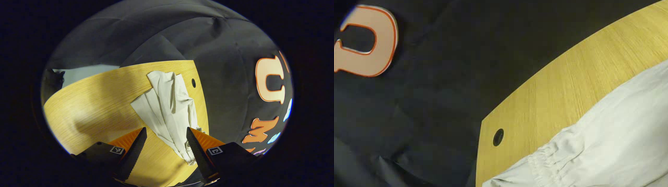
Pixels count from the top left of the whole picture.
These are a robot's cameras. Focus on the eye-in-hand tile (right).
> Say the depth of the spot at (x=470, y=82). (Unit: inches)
Roughly 22.4 in
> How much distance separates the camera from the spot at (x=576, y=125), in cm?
Roughly 27.6 cm
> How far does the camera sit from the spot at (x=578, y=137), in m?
Roughly 0.256 m
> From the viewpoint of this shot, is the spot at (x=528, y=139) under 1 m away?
Yes
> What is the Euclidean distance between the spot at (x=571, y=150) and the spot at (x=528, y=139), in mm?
Roughly 168 mm
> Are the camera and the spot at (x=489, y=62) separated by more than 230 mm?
Yes
